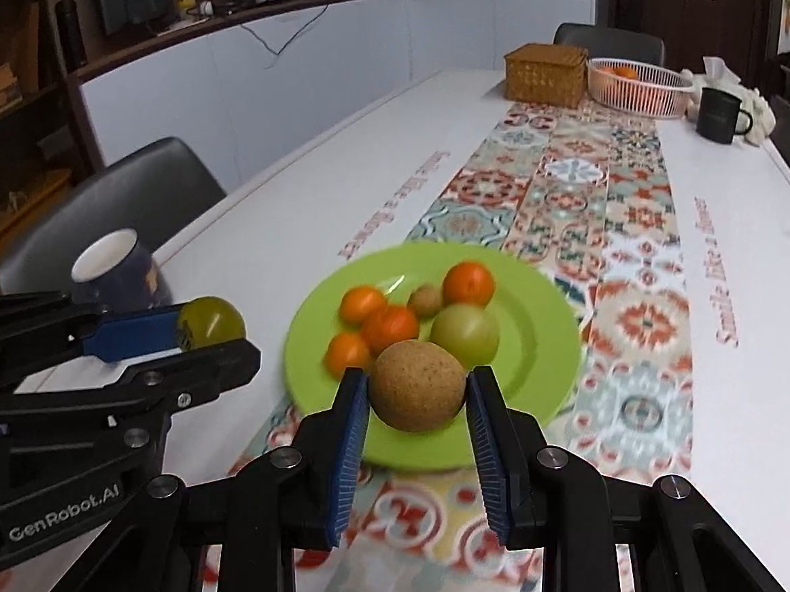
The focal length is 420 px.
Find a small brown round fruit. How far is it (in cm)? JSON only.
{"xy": [417, 385], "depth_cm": 11.1}
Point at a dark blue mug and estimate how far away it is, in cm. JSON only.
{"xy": [114, 272], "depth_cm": 29.1}
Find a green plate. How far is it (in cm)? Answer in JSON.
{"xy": [538, 357], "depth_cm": 28.5}
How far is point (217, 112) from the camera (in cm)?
101.6
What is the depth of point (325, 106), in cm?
141.5
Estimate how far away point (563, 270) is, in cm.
37.7
